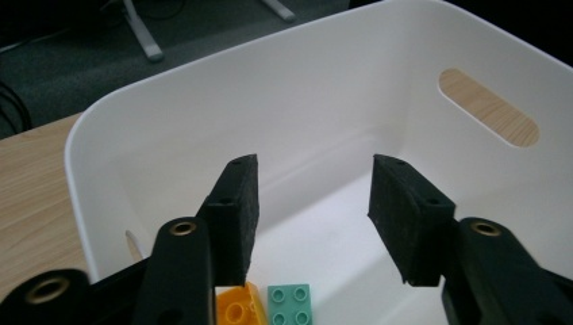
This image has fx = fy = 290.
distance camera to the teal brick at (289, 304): 20.9 centimetres
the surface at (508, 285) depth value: 5.3 centimetres
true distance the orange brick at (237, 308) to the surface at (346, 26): 20.3 centimetres
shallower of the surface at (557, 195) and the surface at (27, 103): The surface at (557, 195)
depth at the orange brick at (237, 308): 19.0 centimetres
